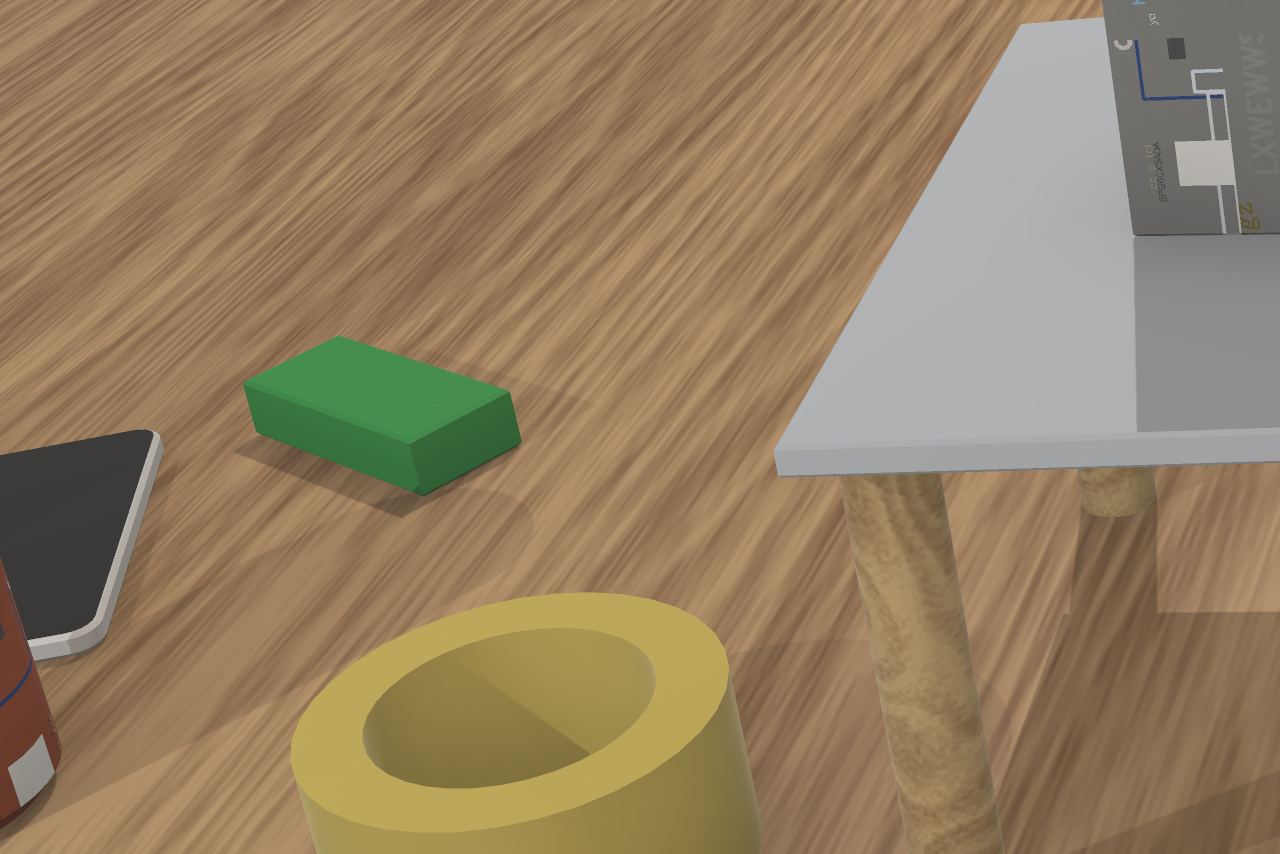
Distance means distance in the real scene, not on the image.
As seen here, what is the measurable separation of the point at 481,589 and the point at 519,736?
0.12m

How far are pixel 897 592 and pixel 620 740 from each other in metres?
0.10

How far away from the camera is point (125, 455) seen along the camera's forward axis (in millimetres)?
1030

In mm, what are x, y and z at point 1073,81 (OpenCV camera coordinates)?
(118, -94, 788)

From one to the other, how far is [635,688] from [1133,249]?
180mm

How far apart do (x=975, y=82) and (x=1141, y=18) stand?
583 mm

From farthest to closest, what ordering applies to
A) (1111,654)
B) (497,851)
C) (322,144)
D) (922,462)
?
(322,144)
(1111,654)
(497,851)
(922,462)

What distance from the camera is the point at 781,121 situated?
48.79 inches

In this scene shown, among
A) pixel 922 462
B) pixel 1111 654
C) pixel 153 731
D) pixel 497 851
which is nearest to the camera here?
pixel 922 462

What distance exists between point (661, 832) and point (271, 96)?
78.6cm

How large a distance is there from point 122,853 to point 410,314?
1.193 feet

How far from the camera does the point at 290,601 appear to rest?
919 mm

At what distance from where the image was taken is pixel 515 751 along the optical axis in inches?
30.86

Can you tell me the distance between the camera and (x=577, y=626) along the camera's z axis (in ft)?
2.51

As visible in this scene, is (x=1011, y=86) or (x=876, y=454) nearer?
(x=876, y=454)

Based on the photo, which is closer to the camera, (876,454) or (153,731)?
(876,454)

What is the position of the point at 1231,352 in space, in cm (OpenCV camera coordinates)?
(12.6, -1.6, 61.6)

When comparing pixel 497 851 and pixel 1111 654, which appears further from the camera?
pixel 1111 654

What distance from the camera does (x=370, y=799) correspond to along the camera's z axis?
70.6cm

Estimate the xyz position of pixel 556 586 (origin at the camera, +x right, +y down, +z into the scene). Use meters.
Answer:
(-0.026, 0.049, 0.893)

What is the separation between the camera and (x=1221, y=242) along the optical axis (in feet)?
2.20

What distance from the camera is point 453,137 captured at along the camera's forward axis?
1.31m

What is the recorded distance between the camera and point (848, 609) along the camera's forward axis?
84.4 cm
